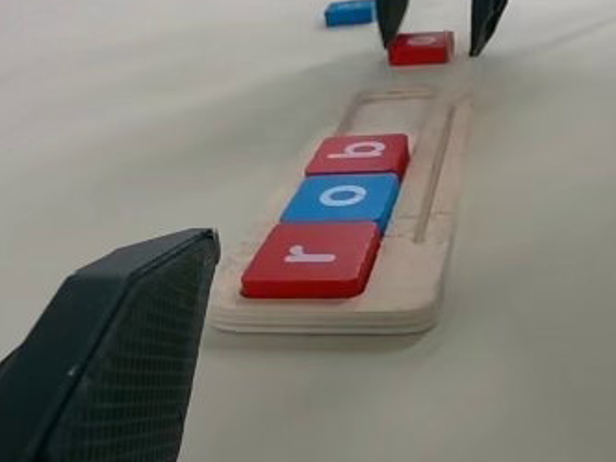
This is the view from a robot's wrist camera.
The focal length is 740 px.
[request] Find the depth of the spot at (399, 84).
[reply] 0.326 m.
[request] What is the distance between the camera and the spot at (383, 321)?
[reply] 0.173 m.
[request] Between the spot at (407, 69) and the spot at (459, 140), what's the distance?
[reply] 0.104 m.
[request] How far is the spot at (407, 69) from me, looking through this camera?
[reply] 0.343 m.
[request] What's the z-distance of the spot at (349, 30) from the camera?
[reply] 0.422 m.
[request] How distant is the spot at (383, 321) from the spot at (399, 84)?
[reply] 0.178 m.
